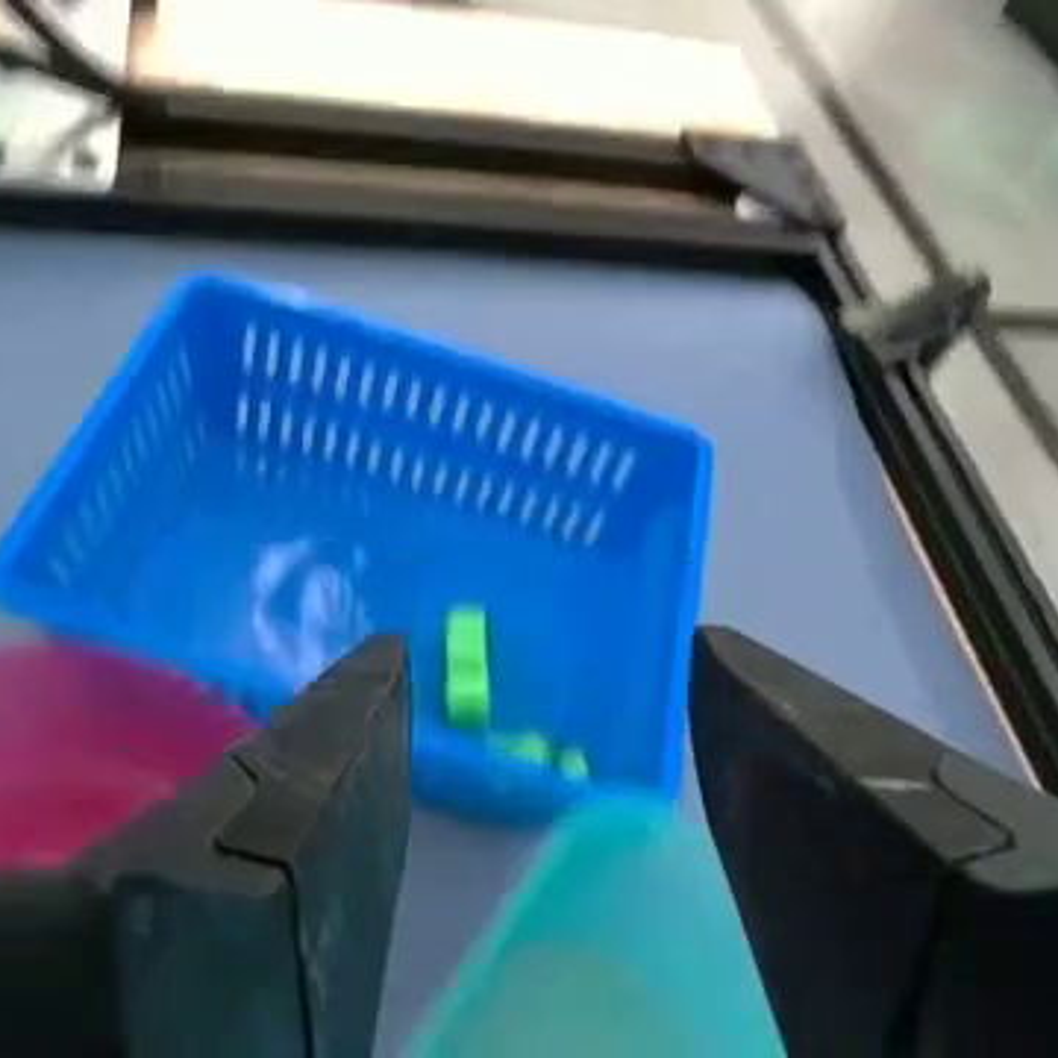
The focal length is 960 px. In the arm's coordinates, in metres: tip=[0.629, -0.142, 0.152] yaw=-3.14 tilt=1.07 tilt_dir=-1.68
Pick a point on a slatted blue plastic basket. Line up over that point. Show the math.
Slatted blue plastic basket: at (357, 545)
Going straight down, the gripper lands at: (377, 1004)
Error right in the image ≈ -0.015 m
Error up in the image ≈ 0.125 m
Image right, in the arm's axes = (cos(yaw), sin(yaw)) = (cos(-3.14), sin(-3.14)) = (-1.000, -0.002)
Image up, in the arm's axes = (-sin(yaw), cos(yaw)) = (0.002, -1.000)
Move = error right × image right + error up × image up = -0.015 × (-1.000, -0.002) + 0.125 × (0.002, -1.000) = (0.015, -0.125) m
Target = tip + move = (0.629, -0.142) + (0.015, -0.125) = (0.644, -0.267) m
Distance to move = √(0.015² + (-0.125)²) = 0.126 m
Lined up before the move (within 0.02 m)? 0.126 ≥ 0.02, so no
